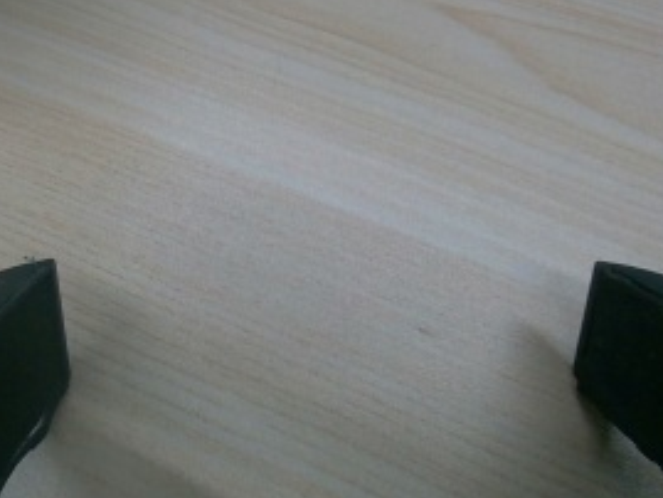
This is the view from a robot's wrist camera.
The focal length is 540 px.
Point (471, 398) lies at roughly 10.1 centimetres from the camera.
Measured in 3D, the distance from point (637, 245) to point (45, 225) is 12.4 centimetres.
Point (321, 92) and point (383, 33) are 2.7 centimetres apart.
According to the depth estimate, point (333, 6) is 14.5 centimetres from the camera.
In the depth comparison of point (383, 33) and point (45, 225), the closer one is point (45, 225).
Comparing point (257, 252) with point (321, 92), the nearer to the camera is point (257, 252).
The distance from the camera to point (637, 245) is 11.9 centimetres.
